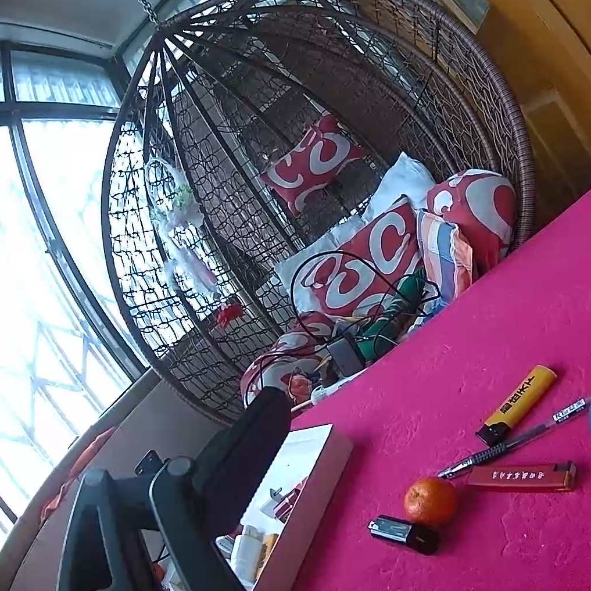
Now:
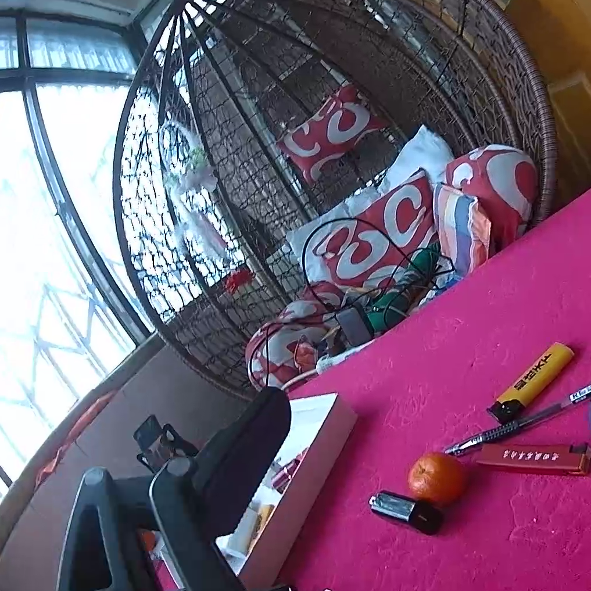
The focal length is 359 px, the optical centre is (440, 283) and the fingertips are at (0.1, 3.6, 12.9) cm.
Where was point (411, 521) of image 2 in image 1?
[409, 542]
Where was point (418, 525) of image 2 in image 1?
[416, 546]
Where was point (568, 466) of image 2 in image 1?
[554, 483]
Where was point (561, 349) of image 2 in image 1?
[544, 371]
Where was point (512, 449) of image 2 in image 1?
[500, 470]
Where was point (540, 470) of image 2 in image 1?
[528, 489]
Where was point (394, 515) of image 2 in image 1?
[393, 537]
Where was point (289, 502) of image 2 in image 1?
[292, 530]
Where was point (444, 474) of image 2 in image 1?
[438, 497]
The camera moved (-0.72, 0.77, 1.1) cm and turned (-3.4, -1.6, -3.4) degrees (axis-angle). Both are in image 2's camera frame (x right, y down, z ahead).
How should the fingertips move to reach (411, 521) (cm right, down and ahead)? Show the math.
Match in image 1: (409, 542)
Lens distortion: too large to triangulate
Estimated depth: about 19.5 cm
Right of the camera: about -1.9 cm
Down from the camera: about 15.4 cm
From the fingertips = (right, down, depth) - fingertips = (-1.9, 15.4, 19.5) - (0.1, 3.6, 12.9) = (-2.0, 11.8, 6.6) cm
Would the fingertips close on that exact spot? no
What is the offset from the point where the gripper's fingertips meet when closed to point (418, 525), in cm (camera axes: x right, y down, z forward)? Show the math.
Match in image 1: (416, 546)
Lens distortion: too large to triangulate
Estimated depth: about 19.6 cm
Right of the camera: about -1.5 cm
Down from the camera: about 15.9 cm
From the fingertips = (right, down, depth) - fingertips = (-1.5, 15.9, 19.6) - (0.1, 3.6, 12.9) = (-1.6, 12.3, 6.7) cm
Would the fingertips close on that exact spot? no
